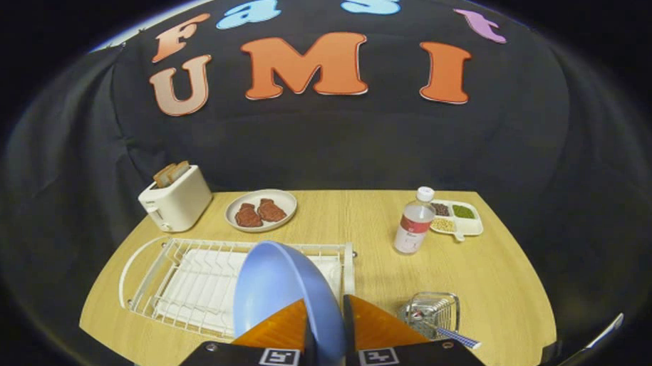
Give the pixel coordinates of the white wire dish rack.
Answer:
(181, 280)

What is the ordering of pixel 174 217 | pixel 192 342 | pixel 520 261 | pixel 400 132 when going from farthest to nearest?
pixel 400 132
pixel 174 217
pixel 520 261
pixel 192 342

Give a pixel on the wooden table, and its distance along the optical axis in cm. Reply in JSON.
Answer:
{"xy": [502, 273], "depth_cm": 37.7}

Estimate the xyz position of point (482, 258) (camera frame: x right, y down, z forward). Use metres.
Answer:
(0.363, 0.183, 0.423)

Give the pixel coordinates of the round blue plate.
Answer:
(281, 287)

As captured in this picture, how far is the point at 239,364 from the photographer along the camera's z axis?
0.051 m

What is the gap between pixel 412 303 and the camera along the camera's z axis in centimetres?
30.4

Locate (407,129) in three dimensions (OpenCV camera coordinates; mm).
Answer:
(225, -178, 609)

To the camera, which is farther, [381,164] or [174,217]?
[381,164]

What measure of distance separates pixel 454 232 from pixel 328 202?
0.344m

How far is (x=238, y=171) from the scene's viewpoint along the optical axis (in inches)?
29.52

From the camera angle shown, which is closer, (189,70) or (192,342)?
(192,342)

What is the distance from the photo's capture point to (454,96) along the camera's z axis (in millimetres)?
530

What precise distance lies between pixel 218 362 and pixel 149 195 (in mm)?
619

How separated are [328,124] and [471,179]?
500mm

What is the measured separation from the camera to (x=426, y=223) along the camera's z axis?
0.392m

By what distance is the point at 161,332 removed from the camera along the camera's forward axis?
28.4 centimetres

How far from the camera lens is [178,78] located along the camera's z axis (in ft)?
1.820

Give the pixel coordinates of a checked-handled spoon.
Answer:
[455, 337]

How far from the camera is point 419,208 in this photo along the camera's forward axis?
0.391 meters
